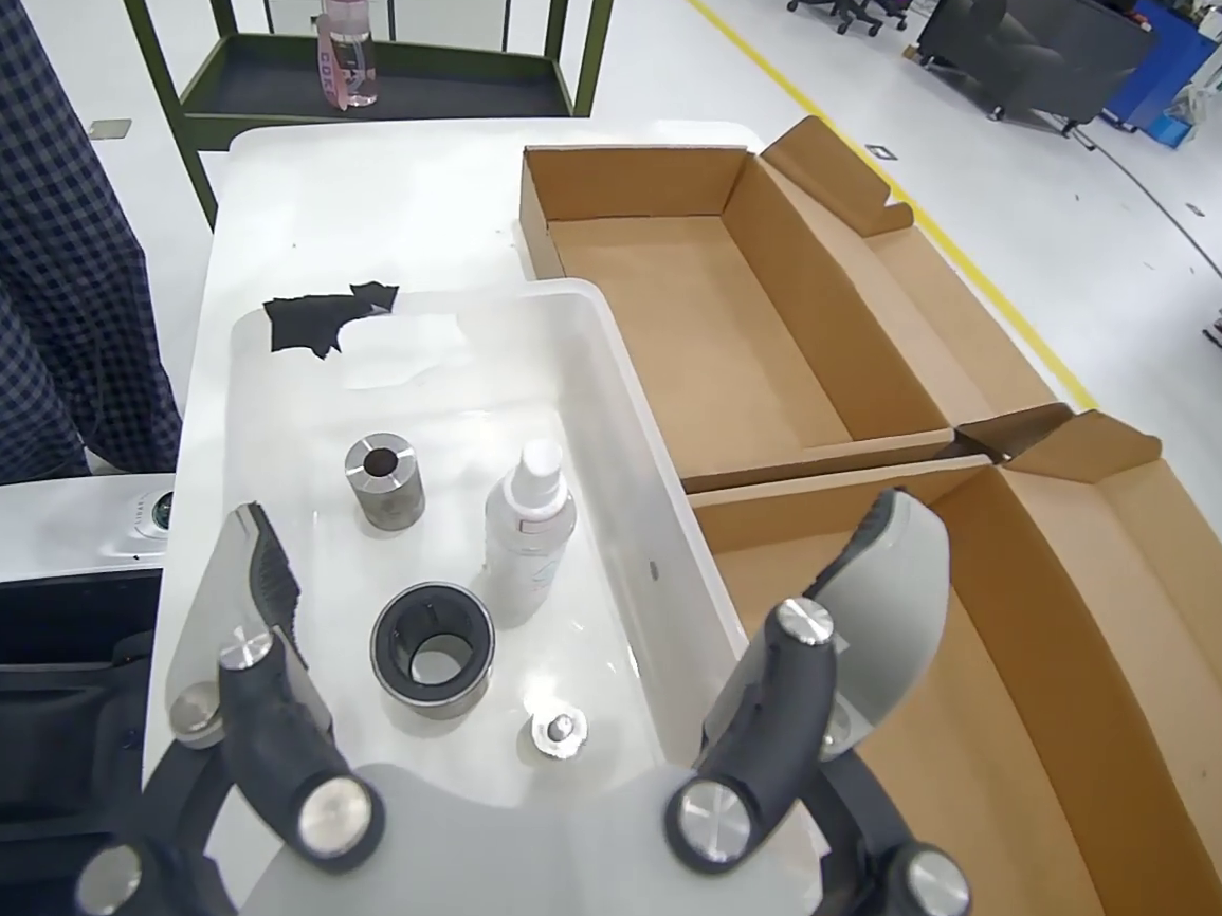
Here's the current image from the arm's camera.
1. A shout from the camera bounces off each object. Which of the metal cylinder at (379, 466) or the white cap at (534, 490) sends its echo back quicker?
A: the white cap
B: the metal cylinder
A
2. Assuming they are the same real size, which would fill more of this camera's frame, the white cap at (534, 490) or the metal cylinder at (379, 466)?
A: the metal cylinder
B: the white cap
B
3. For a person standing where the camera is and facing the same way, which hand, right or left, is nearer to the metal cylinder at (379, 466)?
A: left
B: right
A
